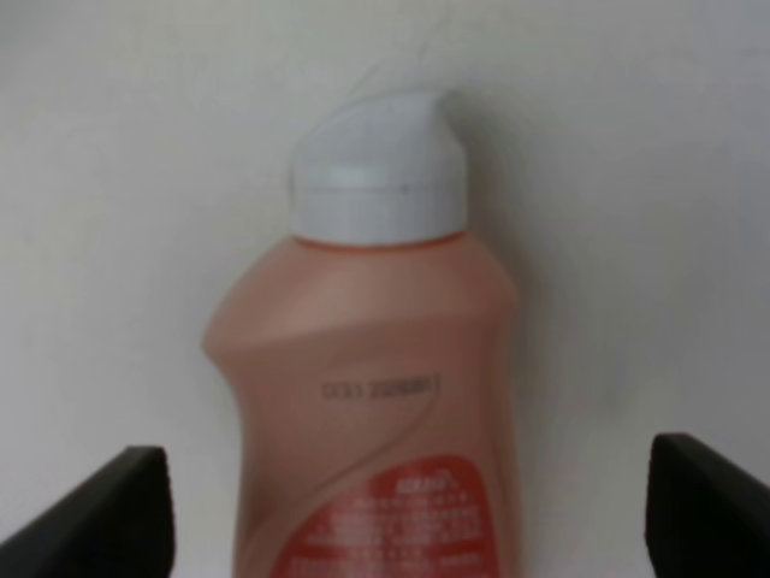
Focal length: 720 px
lateral delta fingertips to the pink bottle at pixel (374, 399)
I need it in mm. Leave out the unit. Positive means left.
6

Quick one: in the hand's frame, is the pink bottle at pixel (374, 399) up or down from the tool line, and how far (mm)? Leave out the unit. Use signs: + is down.
-16

